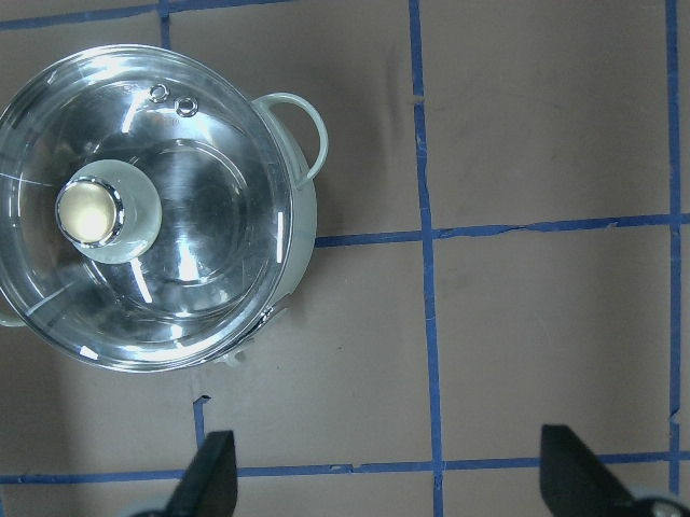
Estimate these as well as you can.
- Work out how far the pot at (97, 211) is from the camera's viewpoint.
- about 30.4 centimetres
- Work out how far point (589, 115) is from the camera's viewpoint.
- about 47.1 centimetres
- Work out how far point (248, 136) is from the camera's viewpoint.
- about 36.8 centimetres
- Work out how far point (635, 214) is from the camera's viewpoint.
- about 47.7 centimetres
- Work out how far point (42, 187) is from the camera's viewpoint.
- about 40.4 centimetres
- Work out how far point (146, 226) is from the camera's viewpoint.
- about 32.8 centimetres
